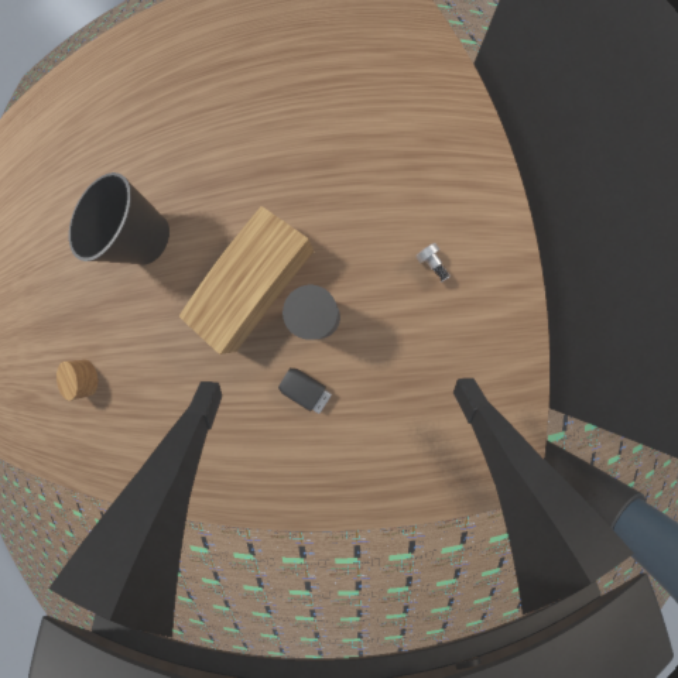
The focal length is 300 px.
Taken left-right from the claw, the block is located 7 centimeters to the left.
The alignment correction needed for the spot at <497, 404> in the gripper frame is 17 centimeters to the right and 10 centimeters down.
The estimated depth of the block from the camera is 24 centimeters.
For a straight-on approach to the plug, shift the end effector 2 centimeters to the left and 9 centimeters down.
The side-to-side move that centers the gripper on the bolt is 9 centimeters to the right.
